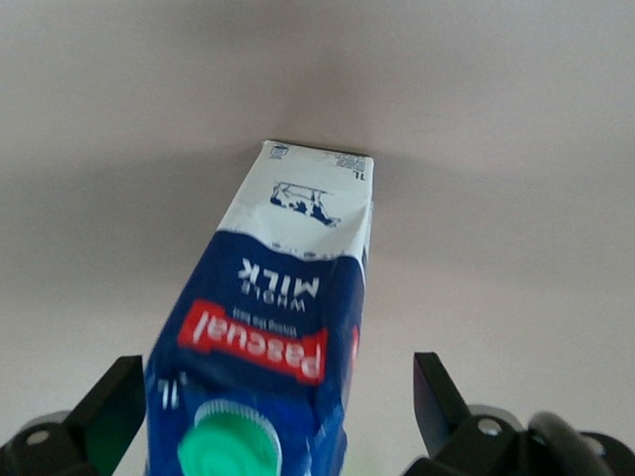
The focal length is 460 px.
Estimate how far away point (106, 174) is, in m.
0.336
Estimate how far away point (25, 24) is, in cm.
29.1
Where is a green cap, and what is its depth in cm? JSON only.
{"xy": [229, 443], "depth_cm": 14.2}
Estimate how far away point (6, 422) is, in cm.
49.1
